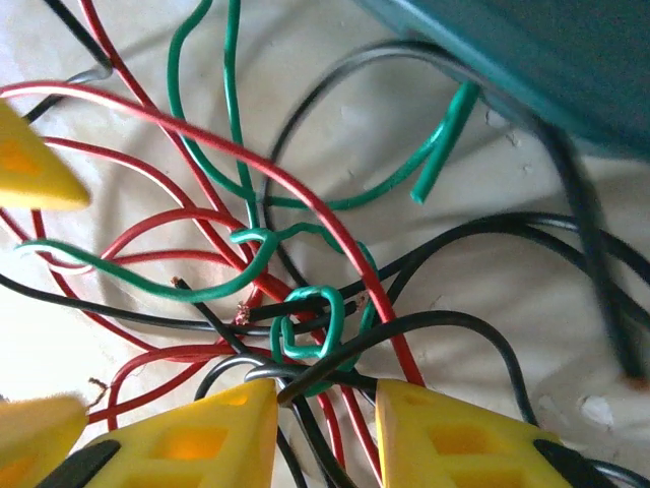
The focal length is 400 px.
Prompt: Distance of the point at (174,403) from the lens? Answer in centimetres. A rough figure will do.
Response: Approx. 15 centimetres

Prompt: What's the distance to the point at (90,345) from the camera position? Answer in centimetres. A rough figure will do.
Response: Approx. 16 centimetres

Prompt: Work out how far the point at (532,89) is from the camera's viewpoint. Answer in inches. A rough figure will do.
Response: Approx. 2 inches

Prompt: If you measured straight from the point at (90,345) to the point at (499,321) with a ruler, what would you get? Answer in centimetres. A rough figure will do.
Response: Approx. 15 centimetres

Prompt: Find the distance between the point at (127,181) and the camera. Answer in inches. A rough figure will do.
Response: Approx. 6 inches

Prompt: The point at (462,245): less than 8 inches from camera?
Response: Yes

